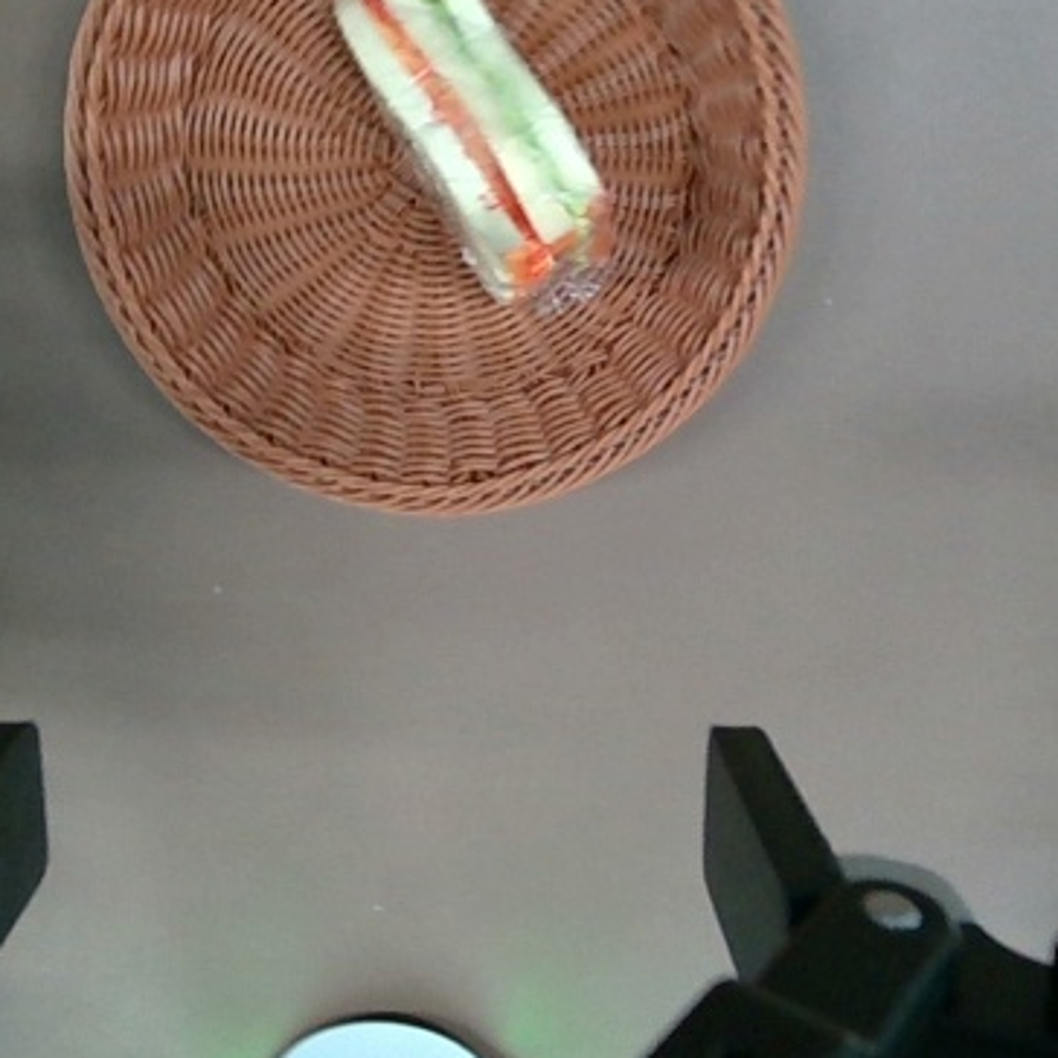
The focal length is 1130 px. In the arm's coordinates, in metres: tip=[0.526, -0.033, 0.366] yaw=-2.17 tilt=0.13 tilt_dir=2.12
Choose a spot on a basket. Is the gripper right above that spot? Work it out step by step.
Basket: at (280, 277)
Where the gripper would land: (477, 275)
Offset right in the image ≈ -0.089 m
Offset up in the image ≈ -0.001 m
Image right, in the arm's axes = (cos(yaw), sin(yaw)) = (cos(-2.17), sin(-2.17)) = (-0.564, -0.826)
Image up, in the arm's axes = (-sin(yaw), cos(yaw)) = (0.826, -0.564)
Move = offset right * image right + offset up * image up = -0.089 * (-0.564, -0.826) + (-0.001) * (0.826, -0.564) = (0.049, 0.074) m
New position = tip + move = (0.526, -0.033) + (0.049, 0.074) = (0.575, 0.041) m
Length of the move = sqrt(0.049^2 + 0.074^2) = 0.089 m
Lined up (within 0.02 m)? 0.089 >= 0.02, so no
